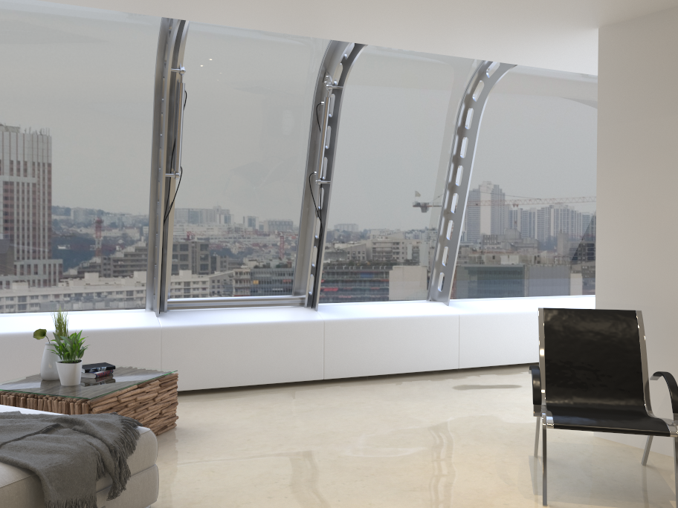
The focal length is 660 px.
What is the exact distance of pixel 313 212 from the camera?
20.9ft

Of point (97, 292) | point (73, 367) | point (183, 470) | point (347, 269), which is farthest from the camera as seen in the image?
point (347, 269)

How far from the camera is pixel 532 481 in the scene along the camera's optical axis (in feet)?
12.5

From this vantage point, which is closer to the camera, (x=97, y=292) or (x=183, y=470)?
(x=183, y=470)

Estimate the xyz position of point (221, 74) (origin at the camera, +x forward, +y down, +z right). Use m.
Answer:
(5.79, -1.58, -1.04)

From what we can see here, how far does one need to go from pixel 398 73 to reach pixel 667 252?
3.09 metres

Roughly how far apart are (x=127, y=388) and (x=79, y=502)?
155cm

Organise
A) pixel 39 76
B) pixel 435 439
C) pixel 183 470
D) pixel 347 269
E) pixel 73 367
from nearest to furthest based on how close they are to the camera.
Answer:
pixel 183 470 < pixel 73 367 < pixel 435 439 < pixel 39 76 < pixel 347 269

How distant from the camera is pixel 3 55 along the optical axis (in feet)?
16.8

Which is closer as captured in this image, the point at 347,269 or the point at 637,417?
the point at 637,417

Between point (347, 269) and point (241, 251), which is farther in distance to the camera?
point (347, 269)

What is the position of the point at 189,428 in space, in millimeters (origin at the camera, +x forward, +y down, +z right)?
(4822, 1285, -1095)

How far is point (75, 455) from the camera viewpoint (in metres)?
2.82

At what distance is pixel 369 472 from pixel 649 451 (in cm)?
170

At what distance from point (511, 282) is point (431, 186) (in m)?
1.70

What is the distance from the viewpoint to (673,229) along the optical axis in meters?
4.28

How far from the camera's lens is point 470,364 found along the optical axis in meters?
7.04

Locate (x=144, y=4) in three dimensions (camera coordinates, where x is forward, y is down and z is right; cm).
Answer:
(424, -161, -125)

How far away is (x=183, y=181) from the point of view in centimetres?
598

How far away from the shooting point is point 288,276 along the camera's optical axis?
6.67 metres

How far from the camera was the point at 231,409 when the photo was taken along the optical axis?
17.7ft

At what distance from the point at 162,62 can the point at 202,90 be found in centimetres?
43

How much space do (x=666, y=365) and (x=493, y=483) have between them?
1483mm
